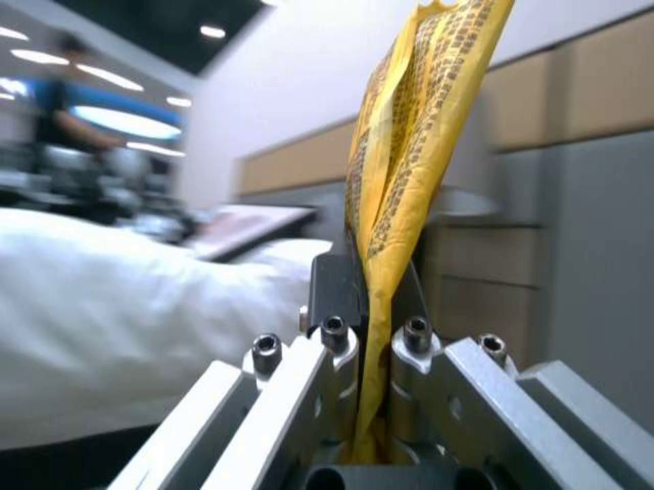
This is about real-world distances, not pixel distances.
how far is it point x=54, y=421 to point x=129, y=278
18.8 centimeters.

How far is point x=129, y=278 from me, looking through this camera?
55.6 centimeters.

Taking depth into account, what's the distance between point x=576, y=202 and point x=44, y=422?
115.3 centimeters.

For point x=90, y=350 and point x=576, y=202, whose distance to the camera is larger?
Point x=576, y=202.

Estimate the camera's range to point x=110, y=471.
56.9 centimeters.

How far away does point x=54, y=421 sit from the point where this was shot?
50.0 centimeters.

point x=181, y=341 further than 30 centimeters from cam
Yep.

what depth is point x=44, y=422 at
49.3 centimeters.

